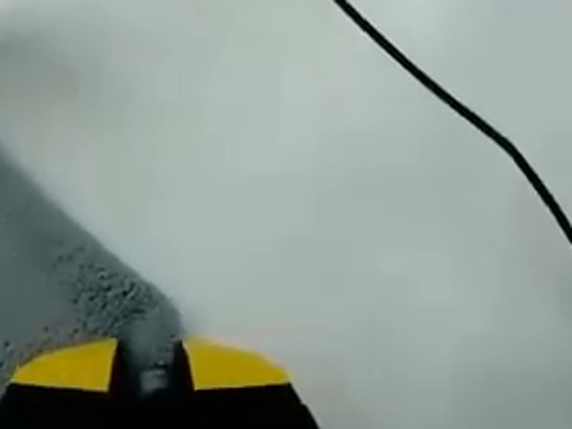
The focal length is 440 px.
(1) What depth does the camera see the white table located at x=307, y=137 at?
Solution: Roughly 19.6 cm
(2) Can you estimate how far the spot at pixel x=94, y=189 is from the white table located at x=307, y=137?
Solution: Roughly 9.5 cm
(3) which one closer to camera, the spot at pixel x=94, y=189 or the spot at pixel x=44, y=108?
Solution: The spot at pixel x=94, y=189
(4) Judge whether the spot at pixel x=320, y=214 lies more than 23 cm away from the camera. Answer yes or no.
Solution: No
